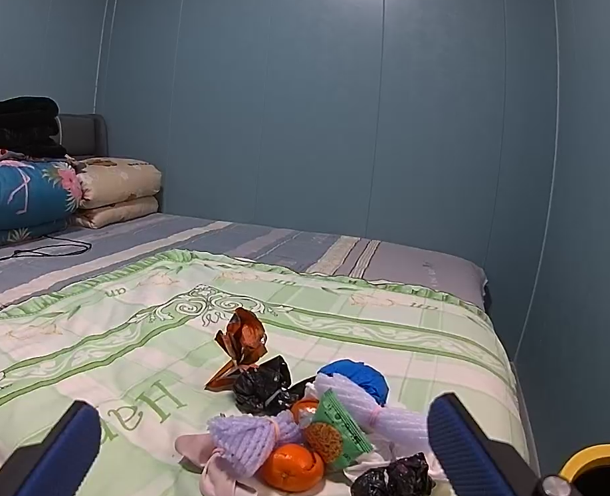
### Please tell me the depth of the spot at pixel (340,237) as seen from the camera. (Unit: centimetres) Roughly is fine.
I'd say 194cm.

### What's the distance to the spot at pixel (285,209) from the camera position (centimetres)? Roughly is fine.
The camera is 209cm from the spot at pixel (285,209).

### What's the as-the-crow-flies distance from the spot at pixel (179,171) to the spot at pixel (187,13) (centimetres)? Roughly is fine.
Approximately 98cm.

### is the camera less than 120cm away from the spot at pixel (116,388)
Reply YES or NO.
YES

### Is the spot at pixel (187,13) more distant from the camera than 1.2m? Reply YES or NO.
YES

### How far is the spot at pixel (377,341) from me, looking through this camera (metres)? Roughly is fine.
That's 0.72m.

